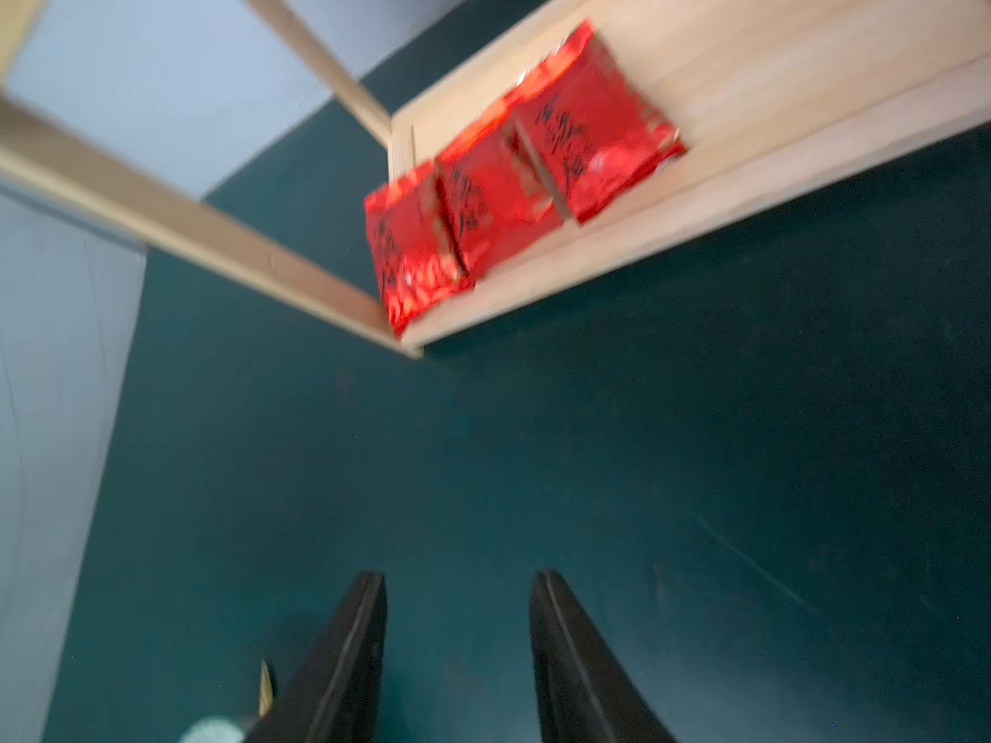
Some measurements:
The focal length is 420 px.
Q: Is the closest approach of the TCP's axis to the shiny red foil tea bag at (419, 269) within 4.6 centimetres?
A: yes
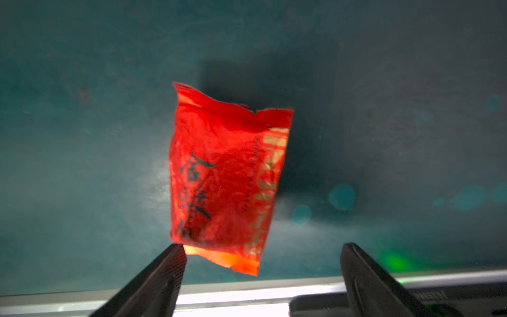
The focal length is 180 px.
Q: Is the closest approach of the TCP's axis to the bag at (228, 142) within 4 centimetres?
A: no
